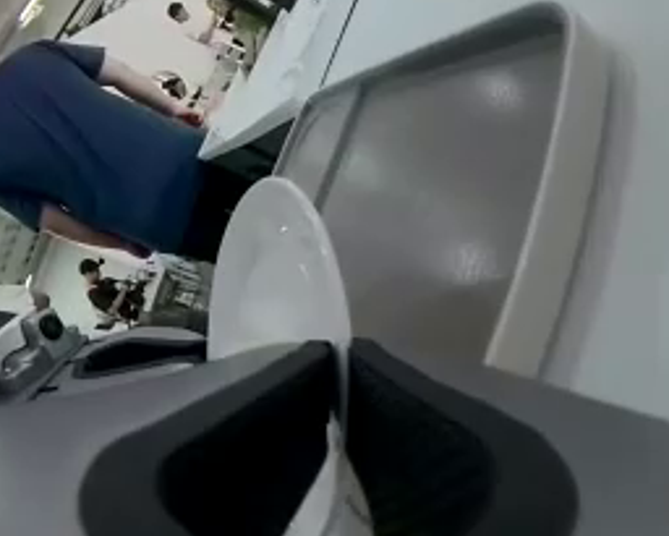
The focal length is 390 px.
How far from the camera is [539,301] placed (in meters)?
0.127

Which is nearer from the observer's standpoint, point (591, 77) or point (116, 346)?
point (591, 77)

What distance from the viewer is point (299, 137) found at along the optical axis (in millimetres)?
389

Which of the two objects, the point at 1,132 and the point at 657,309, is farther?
the point at 1,132

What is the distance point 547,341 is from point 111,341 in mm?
260

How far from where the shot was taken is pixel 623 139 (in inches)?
4.83

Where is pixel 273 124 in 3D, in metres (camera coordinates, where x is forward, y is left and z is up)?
(0.556, 0.093, 0.211)

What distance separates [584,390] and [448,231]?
9.3 centimetres

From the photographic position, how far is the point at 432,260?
0.193 metres

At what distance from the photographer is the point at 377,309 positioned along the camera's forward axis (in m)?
0.222

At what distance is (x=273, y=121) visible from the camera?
54.5 cm

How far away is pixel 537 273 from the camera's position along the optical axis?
0.124 meters

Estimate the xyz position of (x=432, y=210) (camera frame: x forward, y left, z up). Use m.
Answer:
(0.199, -0.051, 0.028)

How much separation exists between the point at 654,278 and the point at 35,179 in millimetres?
1371

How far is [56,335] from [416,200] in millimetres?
259

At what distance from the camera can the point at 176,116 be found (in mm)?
1289

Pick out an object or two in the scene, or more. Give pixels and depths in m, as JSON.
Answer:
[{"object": "tray", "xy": [461, 168], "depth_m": 0.187}]

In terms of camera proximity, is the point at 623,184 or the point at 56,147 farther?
the point at 56,147
